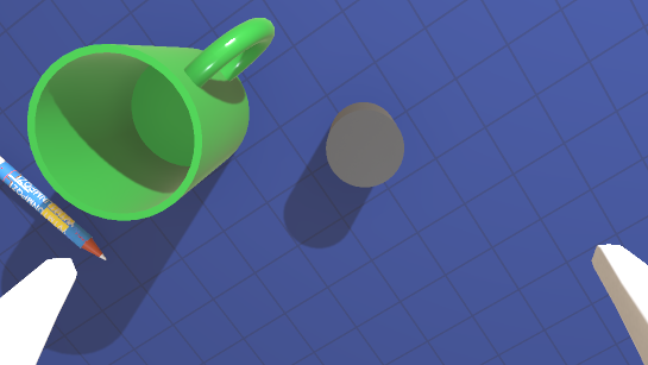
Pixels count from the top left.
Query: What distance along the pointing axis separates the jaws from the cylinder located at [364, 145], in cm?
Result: 15.5 cm
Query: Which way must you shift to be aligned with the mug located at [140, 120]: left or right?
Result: left
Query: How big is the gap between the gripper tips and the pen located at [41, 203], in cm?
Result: 27.6 cm
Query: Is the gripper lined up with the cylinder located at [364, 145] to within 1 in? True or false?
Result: false
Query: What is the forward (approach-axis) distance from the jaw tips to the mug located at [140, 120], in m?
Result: 0.202 m
